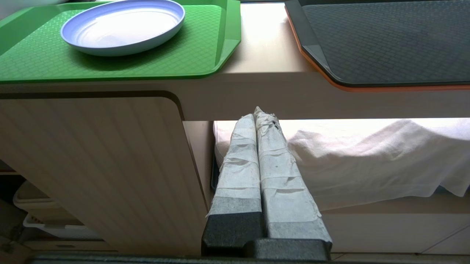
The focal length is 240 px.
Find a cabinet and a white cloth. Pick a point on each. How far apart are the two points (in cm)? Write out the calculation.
Cabinet: pixel (92, 165), depth ≈ 49.3 cm
White cloth: pixel (367, 158), depth ≈ 59.3 cm
Difference in the image plane ≈ 63.0 cm
Depth difference = 59.3 − 49.3 = 10.0 cm
Total distance = √(difference in the image plane² + depth difference²) = √(63.0² + 10.0²) = 63.8 cm
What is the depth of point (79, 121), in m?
0.39
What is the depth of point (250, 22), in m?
0.43
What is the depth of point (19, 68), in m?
0.35
